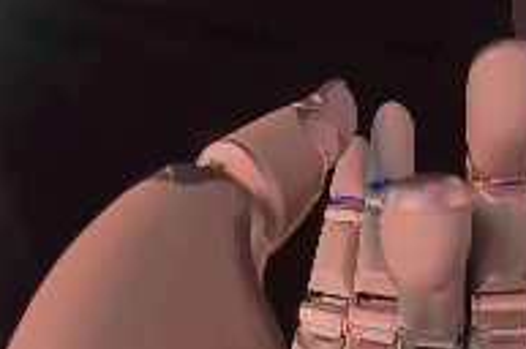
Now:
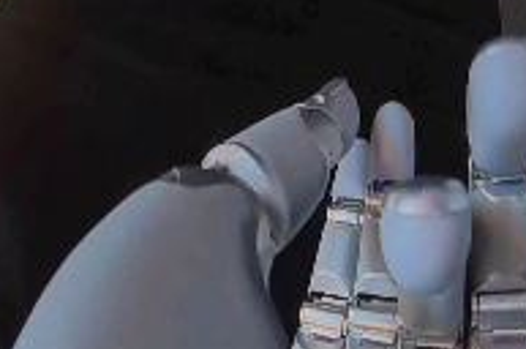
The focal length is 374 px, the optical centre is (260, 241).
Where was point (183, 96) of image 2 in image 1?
[190, 67]
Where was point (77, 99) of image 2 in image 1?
[83, 79]
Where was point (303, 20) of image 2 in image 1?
out of view
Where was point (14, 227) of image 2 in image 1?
[27, 212]
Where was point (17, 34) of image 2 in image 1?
[18, 21]
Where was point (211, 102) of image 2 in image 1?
[217, 70]
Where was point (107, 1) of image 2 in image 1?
out of view
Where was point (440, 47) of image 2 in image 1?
[445, 3]
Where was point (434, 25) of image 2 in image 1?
out of view
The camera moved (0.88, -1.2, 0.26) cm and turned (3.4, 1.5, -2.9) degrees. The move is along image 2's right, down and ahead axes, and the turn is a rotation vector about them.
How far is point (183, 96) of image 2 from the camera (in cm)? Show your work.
Match in image 1: (190, 67)
Lens distortion: too large to triangulate
Estimated depth ≈ 84.2 cm
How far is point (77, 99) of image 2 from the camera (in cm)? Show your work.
Match in image 1: (83, 79)
Lens distortion: too large to triangulate
Estimated depth ≈ 90.7 cm
